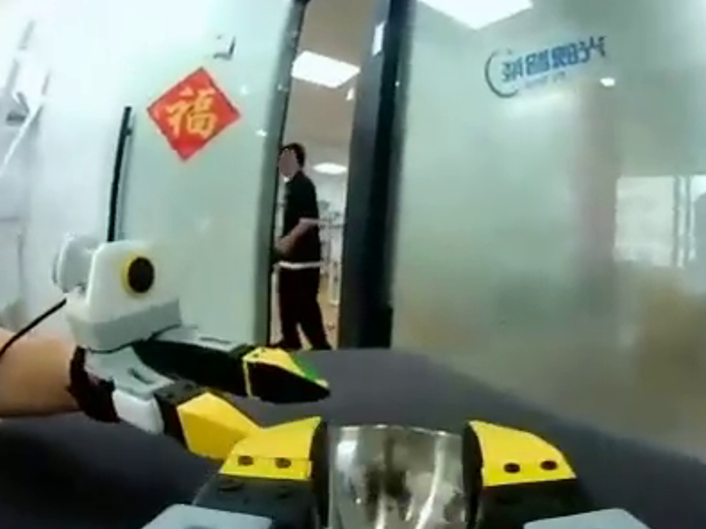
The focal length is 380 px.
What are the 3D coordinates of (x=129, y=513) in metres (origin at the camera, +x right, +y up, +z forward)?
(-0.186, -0.201, 0.215)

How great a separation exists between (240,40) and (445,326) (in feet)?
5.54

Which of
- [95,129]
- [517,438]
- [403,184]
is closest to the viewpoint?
[517,438]

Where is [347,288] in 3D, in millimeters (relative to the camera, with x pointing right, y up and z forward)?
(-13, -58, 903)

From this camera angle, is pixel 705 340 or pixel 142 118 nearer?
pixel 705 340

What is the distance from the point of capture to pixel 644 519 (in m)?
0.20

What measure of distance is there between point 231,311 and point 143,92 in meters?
1.14

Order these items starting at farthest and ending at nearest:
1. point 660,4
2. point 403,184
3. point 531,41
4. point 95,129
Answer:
point 95,129, point 403,184, point 531,41, point 660,4

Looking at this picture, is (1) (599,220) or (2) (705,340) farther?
(1) (599,220)

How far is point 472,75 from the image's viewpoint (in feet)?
2.04

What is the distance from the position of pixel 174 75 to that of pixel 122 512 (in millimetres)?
1816

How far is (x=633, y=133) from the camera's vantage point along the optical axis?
37.0 cm

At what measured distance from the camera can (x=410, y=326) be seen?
2.622 feet

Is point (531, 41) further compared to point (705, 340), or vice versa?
point (531, 41)

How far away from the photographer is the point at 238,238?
5.572ft

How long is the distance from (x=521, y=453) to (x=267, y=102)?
185.2 cm

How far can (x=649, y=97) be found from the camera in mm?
340

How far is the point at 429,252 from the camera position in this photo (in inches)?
29.23

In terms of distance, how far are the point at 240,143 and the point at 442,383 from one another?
1464mm

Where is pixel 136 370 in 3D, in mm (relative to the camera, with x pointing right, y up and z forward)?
(-128, -63, 190)

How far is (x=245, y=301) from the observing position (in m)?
1.74

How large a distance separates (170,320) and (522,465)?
9.18 inches

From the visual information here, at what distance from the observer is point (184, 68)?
4.967 ft
